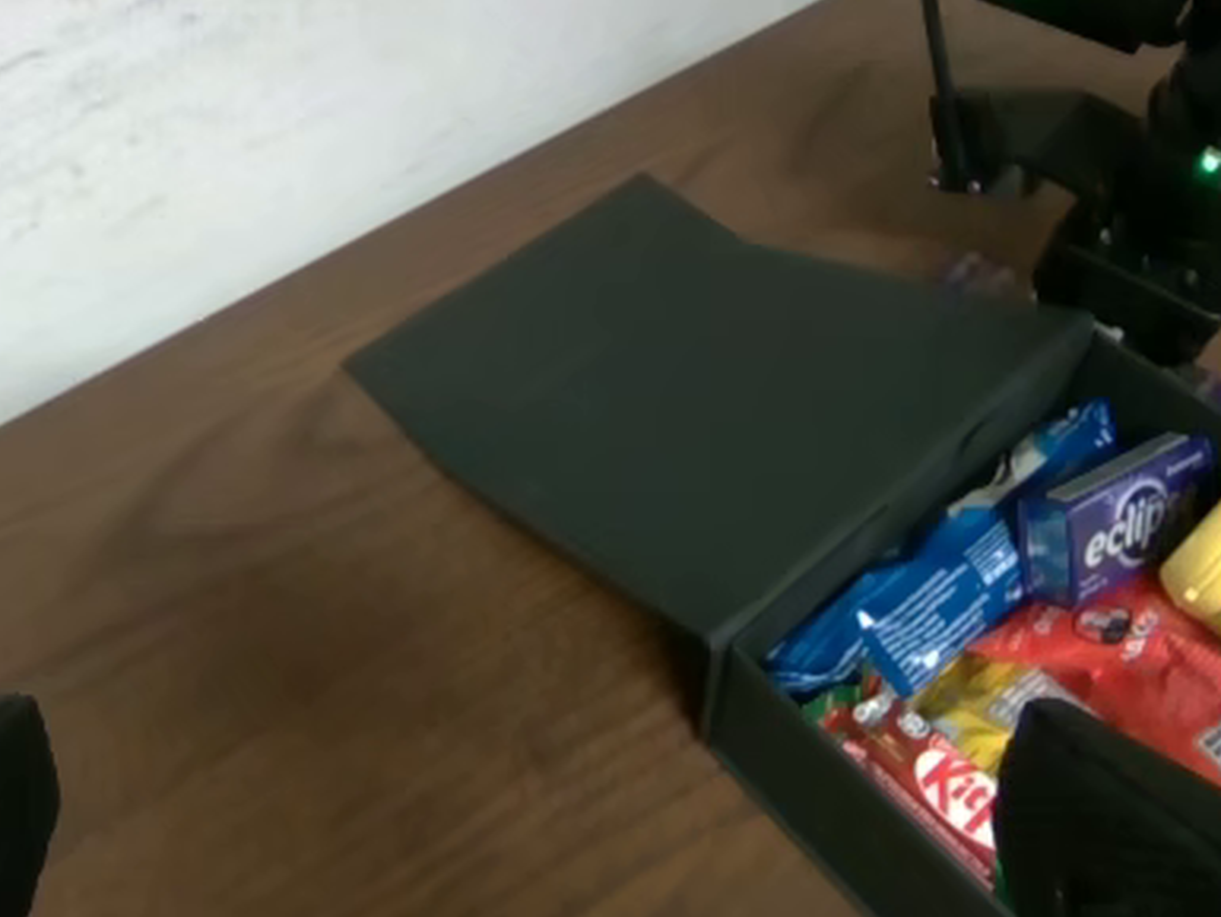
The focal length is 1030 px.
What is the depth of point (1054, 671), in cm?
35.0
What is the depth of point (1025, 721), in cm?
9.1
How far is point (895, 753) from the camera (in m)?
0.309
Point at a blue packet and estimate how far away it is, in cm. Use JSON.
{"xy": [927, 601], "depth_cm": 35.3}
